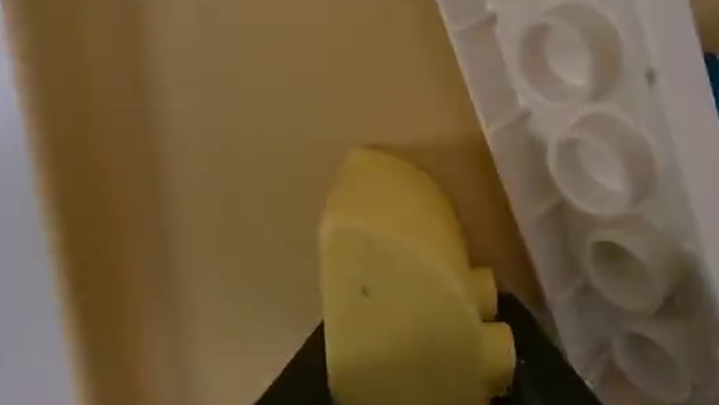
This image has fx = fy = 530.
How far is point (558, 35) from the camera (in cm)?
7.2
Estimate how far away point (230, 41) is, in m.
0.089
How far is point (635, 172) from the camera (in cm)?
7.0
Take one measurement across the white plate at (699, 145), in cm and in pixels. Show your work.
Physical span ≈ 3.0 cm
Opposite edges: (496, 166), (716, 110)
Apparent span = sqrt((716 - 496)^2 + (166 - 110)^2) = 227 px
